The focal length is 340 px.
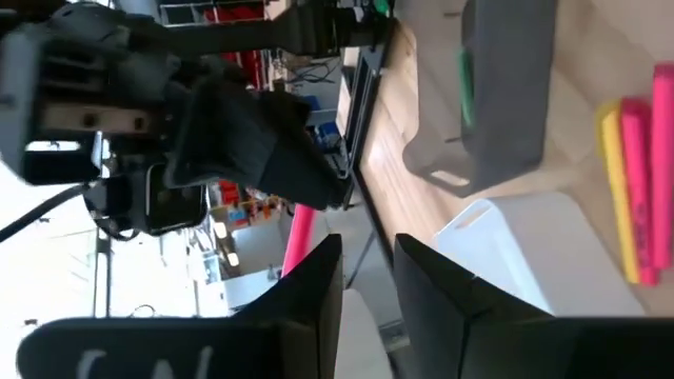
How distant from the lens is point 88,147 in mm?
145

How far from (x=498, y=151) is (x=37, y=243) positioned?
13.851ft

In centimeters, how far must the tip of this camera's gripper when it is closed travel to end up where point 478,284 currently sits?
4.3

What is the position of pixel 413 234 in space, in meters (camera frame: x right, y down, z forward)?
(0.136, 0.077, 0.631)

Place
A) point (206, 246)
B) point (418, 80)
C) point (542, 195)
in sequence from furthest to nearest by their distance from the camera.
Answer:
point (206, 246), point (418, 80), point (542, 195)

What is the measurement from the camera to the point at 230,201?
306.5cm

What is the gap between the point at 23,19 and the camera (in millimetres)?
172

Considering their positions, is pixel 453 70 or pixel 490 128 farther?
pixel 453 70

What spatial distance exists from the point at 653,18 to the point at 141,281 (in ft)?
14.446

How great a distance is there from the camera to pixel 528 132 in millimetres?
308

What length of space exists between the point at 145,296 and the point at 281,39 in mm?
4049

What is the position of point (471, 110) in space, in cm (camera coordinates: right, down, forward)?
(15.3, -9.6, 39.6)

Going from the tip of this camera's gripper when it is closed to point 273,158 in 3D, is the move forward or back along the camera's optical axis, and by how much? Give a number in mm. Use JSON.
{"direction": "forward", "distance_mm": 57}

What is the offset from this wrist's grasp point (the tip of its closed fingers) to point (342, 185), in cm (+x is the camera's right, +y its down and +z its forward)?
(-0.9, -2.3, 6.3)

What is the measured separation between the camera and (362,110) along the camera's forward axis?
0.718m

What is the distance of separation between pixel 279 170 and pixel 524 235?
0.204 m

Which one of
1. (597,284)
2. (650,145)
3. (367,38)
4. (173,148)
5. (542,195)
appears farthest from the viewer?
(367,38)

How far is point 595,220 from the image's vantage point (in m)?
0.281

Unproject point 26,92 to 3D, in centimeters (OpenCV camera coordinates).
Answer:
(-10.5, -3.4, 11.3)

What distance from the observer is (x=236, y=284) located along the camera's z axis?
161.47 inches

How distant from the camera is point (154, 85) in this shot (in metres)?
0.159

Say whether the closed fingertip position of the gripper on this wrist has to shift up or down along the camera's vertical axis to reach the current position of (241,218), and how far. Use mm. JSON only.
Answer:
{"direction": "down", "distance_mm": 242}

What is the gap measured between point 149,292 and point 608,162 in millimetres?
4342

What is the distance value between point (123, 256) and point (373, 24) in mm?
4130

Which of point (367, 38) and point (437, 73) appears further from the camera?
point (367, 38)

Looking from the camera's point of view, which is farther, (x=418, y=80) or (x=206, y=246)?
(x=206, y=246)

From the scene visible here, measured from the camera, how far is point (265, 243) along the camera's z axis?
4290 millimetres
